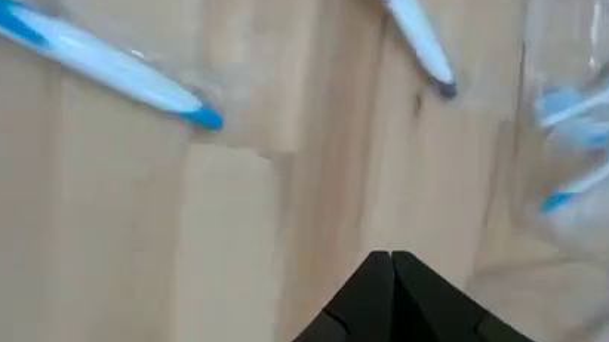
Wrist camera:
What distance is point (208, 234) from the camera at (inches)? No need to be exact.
That's 8 inches.
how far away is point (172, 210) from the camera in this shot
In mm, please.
186 millimeters.
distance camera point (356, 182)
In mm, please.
Looks like 215 millimeters.
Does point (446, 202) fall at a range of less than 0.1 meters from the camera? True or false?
False
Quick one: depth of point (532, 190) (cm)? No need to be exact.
Looks like 26 centimeters.
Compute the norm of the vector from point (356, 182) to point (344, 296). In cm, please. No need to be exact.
Best guess: 14 centimeters.
